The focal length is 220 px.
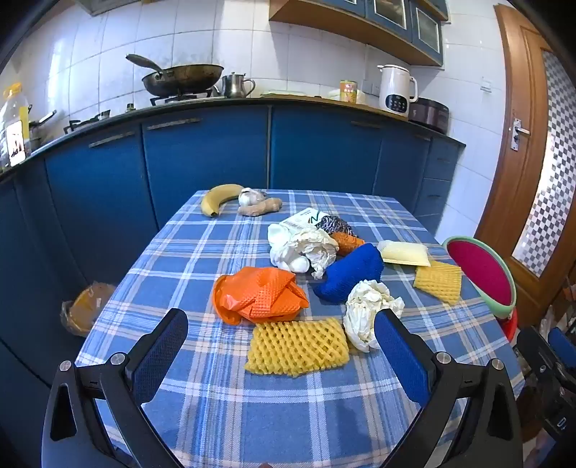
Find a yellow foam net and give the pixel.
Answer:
[297,347]

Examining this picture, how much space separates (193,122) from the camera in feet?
1.698

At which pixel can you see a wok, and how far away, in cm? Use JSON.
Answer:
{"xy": [184, 77], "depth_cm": 53.6}

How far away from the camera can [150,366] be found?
0.065 meters

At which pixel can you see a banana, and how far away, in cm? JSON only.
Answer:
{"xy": [218, 198], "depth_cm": 45.7}

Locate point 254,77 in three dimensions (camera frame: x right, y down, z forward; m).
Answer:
(-0.146, -0.854, 0.886)

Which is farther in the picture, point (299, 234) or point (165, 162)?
point (165, 162)

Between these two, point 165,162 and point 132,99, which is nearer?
point 165,162

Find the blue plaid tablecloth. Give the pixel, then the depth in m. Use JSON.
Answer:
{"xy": [230, 414], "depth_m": 0.139}

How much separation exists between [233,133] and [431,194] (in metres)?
1.148

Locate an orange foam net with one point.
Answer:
[261,295]

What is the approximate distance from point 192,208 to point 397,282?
426 millimetres

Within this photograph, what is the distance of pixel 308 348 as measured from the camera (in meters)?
0.182

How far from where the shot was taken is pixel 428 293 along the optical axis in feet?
0.860

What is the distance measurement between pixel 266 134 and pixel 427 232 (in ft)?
1.711

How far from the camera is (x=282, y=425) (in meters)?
0.134

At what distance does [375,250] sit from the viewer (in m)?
0.255

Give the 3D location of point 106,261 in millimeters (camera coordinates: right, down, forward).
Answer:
(-631, 54, 607)

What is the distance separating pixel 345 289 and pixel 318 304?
0.036 metres

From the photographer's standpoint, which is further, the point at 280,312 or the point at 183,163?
the point at 183,163

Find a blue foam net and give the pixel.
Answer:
(351,274)

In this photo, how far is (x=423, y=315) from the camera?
0.231 m

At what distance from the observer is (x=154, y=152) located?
51.6cm
